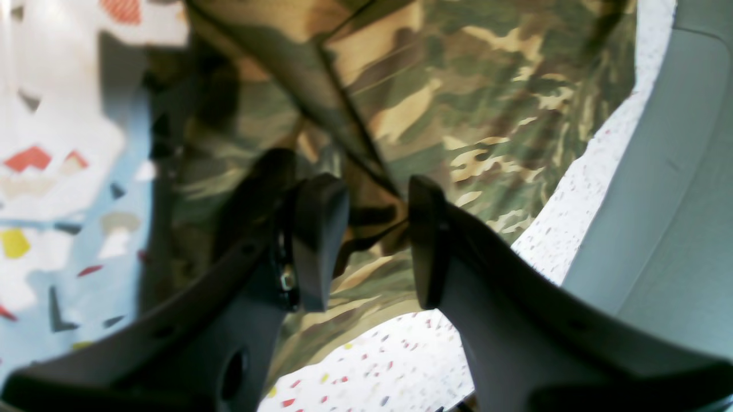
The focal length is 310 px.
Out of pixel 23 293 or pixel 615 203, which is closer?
pixel 23 293

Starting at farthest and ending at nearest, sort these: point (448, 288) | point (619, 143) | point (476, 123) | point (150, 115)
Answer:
point (619, 143)
point (476, 123)
point (150, 115)
point (448, 288)

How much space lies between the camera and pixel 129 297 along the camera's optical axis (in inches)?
5.82

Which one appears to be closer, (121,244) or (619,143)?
(121,244)

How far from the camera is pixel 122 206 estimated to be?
0.133m

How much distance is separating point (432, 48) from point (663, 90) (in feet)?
1.768

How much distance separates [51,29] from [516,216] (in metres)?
0.393

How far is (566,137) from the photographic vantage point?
0.372 m

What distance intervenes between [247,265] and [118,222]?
0.322ft

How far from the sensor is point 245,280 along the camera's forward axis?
71 millimetres

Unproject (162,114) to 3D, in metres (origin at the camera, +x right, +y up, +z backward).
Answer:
(-0.085, 0.038, -0.129)

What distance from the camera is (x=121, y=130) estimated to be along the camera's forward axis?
12.3 cm

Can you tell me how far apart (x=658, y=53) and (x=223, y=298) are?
64.7 cm

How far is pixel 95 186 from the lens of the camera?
0.125 m

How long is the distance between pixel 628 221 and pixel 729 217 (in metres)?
0.126

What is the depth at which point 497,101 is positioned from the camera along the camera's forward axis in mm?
262

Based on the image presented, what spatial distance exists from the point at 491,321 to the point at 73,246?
160mm

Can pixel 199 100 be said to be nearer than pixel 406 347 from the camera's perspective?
Yes

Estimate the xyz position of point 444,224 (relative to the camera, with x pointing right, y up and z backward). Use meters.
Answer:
(0.021, -0.005, -0.087)

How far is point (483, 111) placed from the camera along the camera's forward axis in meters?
0.257

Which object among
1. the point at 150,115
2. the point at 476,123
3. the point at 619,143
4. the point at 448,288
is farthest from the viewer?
the point at 619,143

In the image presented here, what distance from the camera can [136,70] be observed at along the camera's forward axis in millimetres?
119

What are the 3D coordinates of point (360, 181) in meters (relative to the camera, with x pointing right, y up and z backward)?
(-0.004, 0.015, -0.193)
